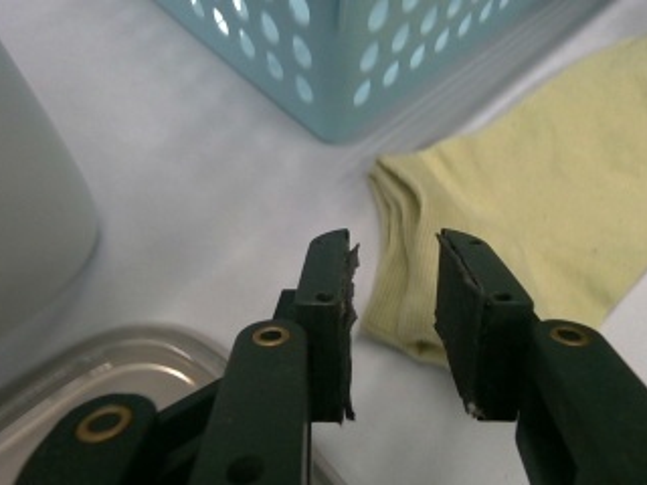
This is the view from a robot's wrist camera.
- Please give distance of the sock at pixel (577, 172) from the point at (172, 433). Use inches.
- About 6.5 in apart.
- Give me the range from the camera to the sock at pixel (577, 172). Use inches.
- Close to 6.4 in.
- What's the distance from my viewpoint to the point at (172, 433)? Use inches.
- About 2.6 in.
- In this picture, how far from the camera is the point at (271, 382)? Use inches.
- About 2.5 in.
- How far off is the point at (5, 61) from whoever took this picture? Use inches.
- I'd estimate 3.7 in.
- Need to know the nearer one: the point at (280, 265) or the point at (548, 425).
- That's the point at (548, 425).
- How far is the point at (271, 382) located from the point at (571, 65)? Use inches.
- roughly 7.9 in
